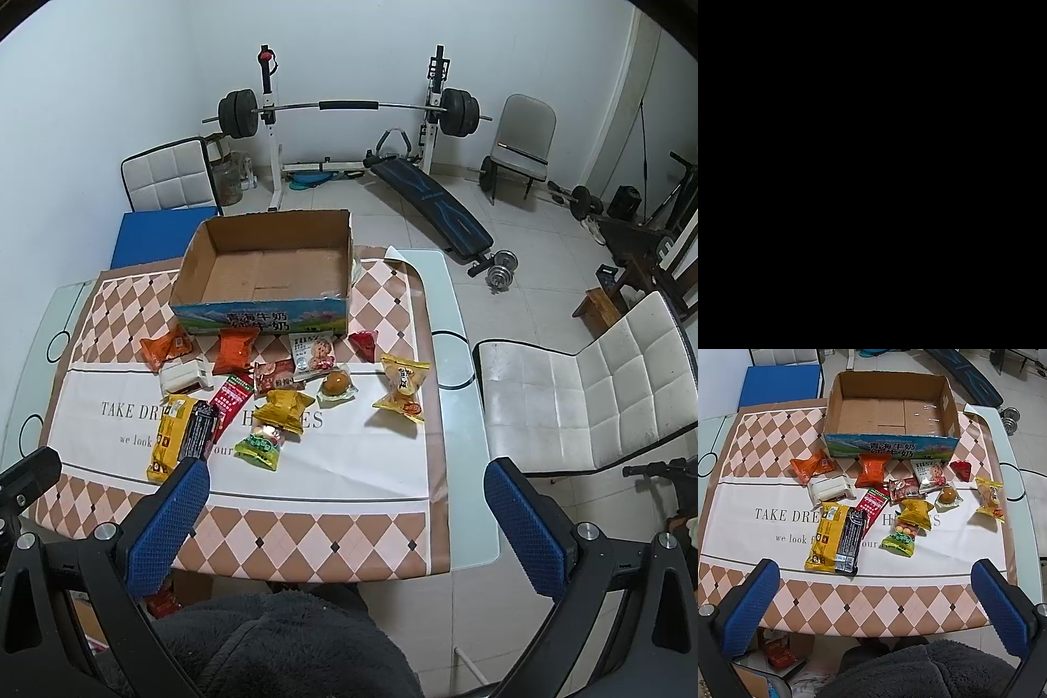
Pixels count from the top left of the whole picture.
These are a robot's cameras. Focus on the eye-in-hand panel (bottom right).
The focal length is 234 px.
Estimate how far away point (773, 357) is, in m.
1.093
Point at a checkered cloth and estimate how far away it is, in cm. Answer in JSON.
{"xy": [751, 439], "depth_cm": 67.4}
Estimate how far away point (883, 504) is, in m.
0.568
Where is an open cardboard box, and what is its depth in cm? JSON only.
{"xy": [892, 446], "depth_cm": 56.8}
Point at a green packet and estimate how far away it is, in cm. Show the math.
Location: (900, 542)
Opposite edges: (895, 551), (908, 523)
Size in pixels = √((908 − 895)² + (551 − 523)²) = 31 px
Physical size ≈ 7.1 cm
Depth = focal length × physical size ÷ size in pixels = 234 × 7.1 ÷ 31 = 53.6 cm
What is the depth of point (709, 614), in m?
0.062
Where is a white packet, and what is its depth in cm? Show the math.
Location: (831, 490)
Opposite edges: (808, 494), (853, 485)
Size in pixels = √((853 − 808)² + (494 − 485)²) = 46 px
Physical size ≈ 11.5 cm
Depth = focal length × physical size ÷ size in pixels = 234 × 11.5 ÷ 46 = 58.5 cm
